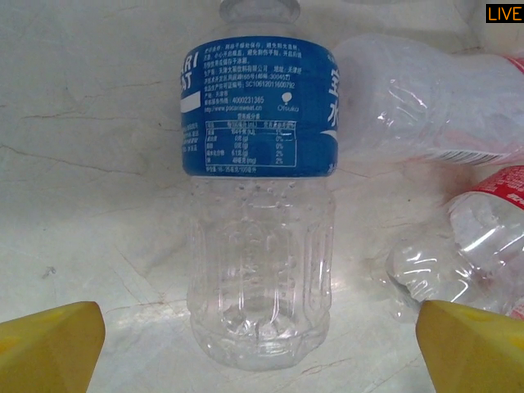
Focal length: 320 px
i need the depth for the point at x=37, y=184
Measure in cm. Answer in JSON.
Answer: {"answer_cm": 14.6}
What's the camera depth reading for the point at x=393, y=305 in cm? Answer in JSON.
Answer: {"answer_cm": 20.1}
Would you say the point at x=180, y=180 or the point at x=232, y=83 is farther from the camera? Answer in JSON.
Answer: {"answer": "point at x=180, y=180"}
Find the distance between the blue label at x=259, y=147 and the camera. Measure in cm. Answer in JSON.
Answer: {"answer_cm": 10.5}
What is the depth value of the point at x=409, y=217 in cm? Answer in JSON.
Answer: {"answer_cm": 19.6}
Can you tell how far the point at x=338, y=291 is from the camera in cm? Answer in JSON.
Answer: {"answer_cm": 19.0}
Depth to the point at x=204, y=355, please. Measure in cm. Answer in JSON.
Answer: {"answer_cm": 17.5}
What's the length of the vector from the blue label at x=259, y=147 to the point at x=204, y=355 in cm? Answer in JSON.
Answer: {"answer_cm": 12.8}
